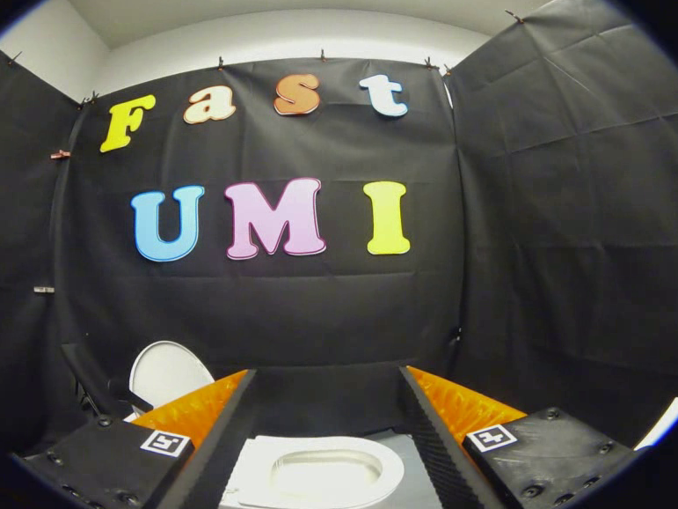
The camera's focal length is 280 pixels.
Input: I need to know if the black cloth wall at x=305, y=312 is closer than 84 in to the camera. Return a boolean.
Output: true
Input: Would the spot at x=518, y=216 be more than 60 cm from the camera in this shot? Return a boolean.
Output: true
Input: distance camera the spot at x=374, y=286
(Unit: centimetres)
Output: 104.9 cm
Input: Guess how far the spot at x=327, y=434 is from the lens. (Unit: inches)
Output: 41.0 in
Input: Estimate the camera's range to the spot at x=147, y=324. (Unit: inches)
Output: 36.7 in
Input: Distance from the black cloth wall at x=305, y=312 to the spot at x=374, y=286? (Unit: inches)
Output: 10.9 in
